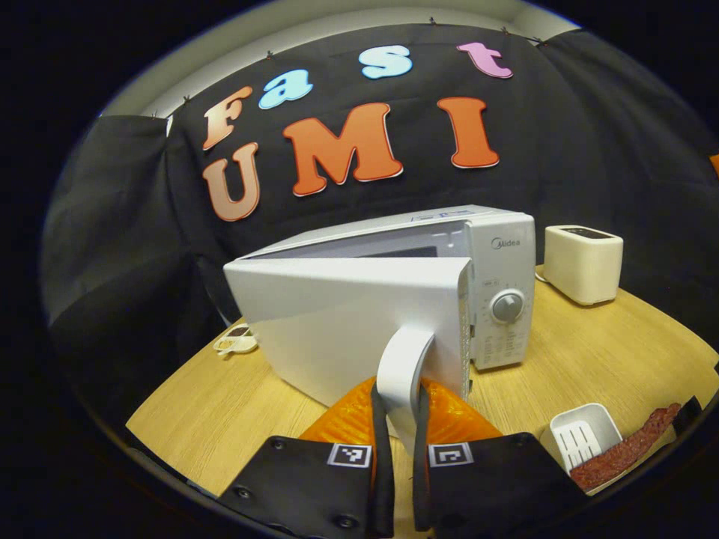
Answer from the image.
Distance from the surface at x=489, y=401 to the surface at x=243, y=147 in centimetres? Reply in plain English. It comes to 103.5 cm.
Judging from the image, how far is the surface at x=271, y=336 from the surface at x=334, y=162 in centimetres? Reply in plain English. They're about 61.8 cm apart.
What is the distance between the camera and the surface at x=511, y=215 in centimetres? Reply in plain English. Looks like 20.4 cm.
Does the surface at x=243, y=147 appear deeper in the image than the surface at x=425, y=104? Yes.
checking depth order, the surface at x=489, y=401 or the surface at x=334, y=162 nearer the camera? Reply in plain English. Closer: the surface at x=489, y=401
